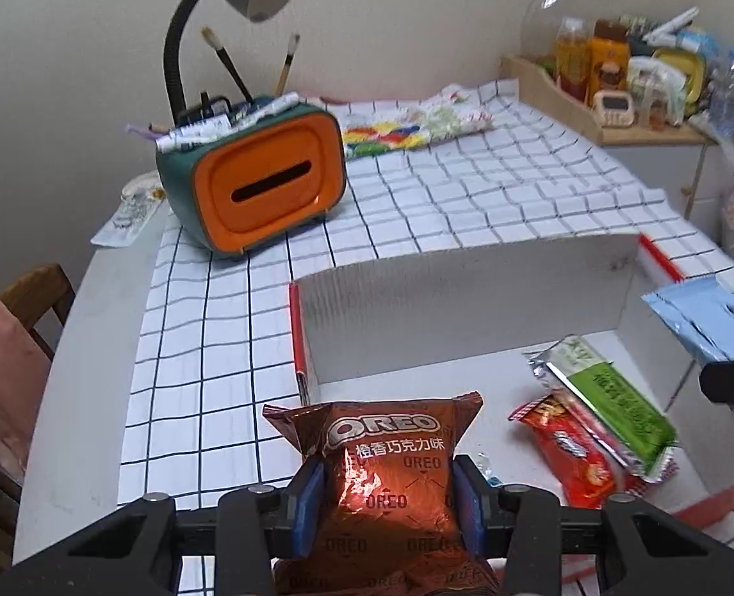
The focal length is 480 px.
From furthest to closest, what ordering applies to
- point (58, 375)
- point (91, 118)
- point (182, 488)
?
point (91, 118), point (58, 375), point (182, 488)

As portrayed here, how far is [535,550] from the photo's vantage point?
6.9 cm

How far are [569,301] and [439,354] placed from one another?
4.71 inches

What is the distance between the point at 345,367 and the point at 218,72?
2.374 ft

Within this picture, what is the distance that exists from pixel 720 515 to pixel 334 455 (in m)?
0.285

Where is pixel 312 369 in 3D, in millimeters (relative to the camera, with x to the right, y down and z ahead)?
(-40, 51, 347)

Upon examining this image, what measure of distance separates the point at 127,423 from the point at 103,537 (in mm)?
350

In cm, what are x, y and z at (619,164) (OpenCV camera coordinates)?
(39.3, -22.1, 66.6)

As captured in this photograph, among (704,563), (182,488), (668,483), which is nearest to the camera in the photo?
(704,563)

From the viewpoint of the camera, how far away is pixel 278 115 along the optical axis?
495mm

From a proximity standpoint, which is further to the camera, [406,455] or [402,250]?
[402,250]

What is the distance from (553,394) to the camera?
311mm

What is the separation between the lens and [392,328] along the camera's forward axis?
0.370 metres

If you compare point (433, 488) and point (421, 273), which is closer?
point (433, 488)

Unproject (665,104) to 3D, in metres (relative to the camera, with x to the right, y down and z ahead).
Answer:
(0.556, -0.387, 0.732)

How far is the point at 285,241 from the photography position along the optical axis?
57.0 cm

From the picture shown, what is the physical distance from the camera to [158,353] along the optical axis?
17.34 inches

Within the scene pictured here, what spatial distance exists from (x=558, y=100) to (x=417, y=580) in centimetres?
85.5

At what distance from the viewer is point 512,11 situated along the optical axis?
0.846m

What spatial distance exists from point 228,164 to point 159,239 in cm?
21.0

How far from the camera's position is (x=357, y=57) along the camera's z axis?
872 mm

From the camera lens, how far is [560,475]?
0.296 metres

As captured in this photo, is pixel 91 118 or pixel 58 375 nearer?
pixel 58 375
